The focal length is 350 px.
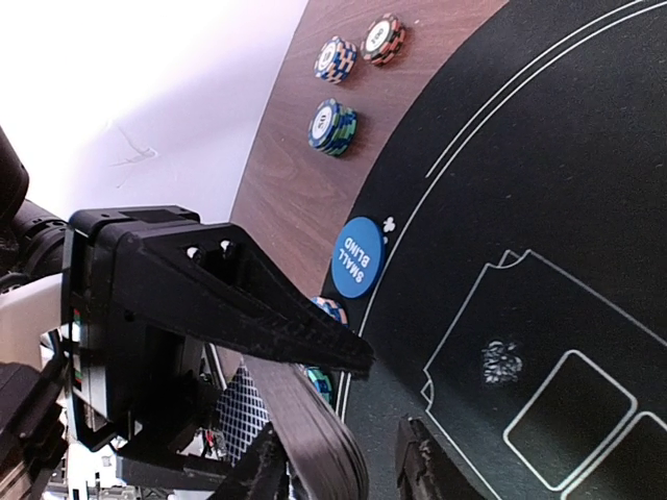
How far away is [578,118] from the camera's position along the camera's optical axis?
0.359ft

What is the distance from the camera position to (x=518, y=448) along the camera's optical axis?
10.8 centimetres

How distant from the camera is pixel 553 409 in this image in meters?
0.101

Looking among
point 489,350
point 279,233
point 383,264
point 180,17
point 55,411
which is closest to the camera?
point 55,411

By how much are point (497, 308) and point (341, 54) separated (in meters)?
0.231

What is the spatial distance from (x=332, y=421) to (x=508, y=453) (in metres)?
0.087

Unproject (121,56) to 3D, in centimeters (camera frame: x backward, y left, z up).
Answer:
(-38.0, 30.4, 26.6)

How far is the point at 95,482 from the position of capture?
2.091 metres

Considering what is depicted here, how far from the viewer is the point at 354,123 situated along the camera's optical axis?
0.248 meters

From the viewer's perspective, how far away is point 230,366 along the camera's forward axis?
411mm

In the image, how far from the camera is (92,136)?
41.2 centimetres

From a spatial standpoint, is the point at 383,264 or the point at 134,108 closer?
the point at 383,264

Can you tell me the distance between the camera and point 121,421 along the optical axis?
0.384ft

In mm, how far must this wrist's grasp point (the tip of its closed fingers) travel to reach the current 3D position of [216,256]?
73

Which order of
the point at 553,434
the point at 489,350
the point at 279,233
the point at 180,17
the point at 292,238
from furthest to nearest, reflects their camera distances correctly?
1. the point at 180,17
2. the point at 279,233
3. the point at 292,238
4. the point at 489,350
5. the point at 553,434

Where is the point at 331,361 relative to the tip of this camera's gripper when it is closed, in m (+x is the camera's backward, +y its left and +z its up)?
(-0.008, 0.004, 0.021)

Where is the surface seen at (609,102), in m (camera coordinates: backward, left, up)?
(-0.098, -0.102, 0.054)

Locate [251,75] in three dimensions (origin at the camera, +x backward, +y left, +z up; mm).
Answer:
(-465, 127, 250)

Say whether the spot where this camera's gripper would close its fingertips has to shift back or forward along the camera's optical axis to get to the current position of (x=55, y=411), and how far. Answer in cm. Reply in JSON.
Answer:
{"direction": "back", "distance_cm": 2.7}

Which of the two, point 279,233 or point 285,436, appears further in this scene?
point 279,233

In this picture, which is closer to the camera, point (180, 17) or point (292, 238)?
point (292, 238)

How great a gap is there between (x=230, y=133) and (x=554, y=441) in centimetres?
52.2

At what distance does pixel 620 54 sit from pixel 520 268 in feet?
0.320

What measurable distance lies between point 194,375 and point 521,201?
169 mm

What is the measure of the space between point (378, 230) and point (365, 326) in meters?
0.055

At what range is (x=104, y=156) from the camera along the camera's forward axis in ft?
1.420

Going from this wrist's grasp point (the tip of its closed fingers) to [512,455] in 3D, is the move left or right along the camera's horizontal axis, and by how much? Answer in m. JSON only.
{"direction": "right", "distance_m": 0.066}
